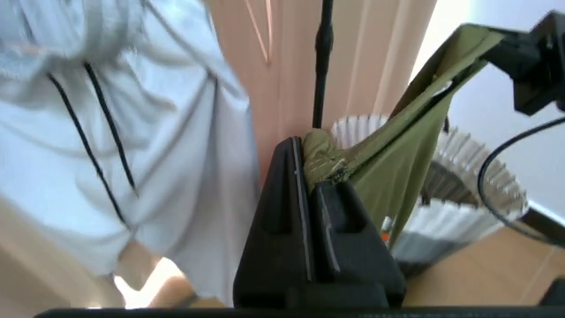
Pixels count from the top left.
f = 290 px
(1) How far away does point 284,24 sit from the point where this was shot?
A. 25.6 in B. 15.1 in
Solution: A.
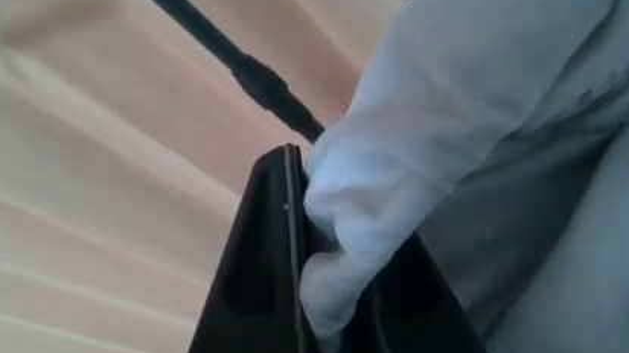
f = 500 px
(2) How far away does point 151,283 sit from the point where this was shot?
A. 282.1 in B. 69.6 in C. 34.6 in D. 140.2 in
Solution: C.
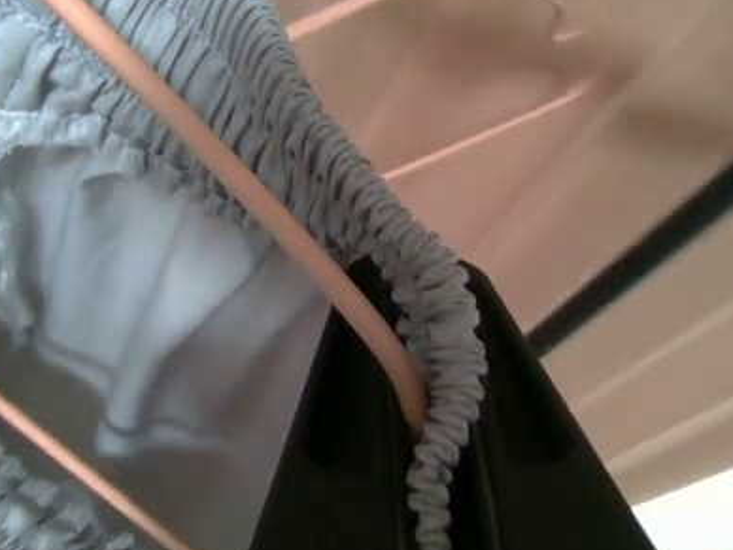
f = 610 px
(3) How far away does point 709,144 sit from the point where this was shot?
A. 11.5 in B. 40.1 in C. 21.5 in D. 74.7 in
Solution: C.
